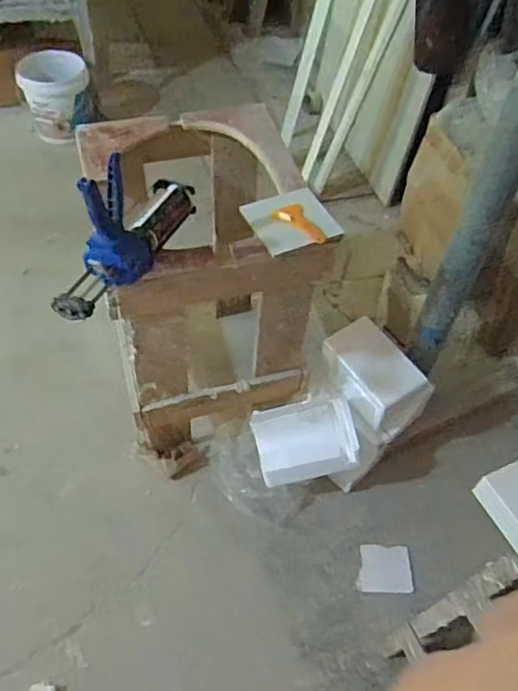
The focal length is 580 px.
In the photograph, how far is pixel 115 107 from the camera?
244.4 centimetres

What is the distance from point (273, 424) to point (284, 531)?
26.8cm

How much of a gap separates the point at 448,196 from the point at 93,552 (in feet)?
4.61

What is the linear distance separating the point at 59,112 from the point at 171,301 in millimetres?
1386

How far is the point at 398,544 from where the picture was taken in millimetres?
1399

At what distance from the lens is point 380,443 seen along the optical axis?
142.7cm

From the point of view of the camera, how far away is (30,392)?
1681 mm

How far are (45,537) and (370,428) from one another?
0.84m

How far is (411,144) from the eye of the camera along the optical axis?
6.161ft

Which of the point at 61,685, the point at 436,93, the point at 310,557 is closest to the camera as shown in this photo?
the point at 61,685

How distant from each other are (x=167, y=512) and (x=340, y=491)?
1.460ft

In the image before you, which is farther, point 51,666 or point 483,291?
point 483,291

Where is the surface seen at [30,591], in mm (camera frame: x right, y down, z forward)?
(-531, 570, 1307)

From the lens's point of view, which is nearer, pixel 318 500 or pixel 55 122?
pixel 318 500

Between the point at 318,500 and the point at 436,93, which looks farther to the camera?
the point at 436,93

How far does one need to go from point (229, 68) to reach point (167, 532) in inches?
79.33

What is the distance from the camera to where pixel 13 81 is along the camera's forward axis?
7.566 ft

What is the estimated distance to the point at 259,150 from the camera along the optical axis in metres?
1.21

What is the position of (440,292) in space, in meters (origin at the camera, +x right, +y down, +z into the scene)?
(0.418, -0.119, 1.342)

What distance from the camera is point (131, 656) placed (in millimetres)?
1233

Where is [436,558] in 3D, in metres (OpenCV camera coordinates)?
(0.431, 0.517, 1.361)

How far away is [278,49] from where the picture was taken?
2.51 metres

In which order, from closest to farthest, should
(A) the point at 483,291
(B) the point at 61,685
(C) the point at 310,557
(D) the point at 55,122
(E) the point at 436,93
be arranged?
1. (B) the point at 61,685
2. (C) the point at 310,557
3. (A) the point at 483,291
4. (E) the point at 436,93
5. (D) the point at 55,122
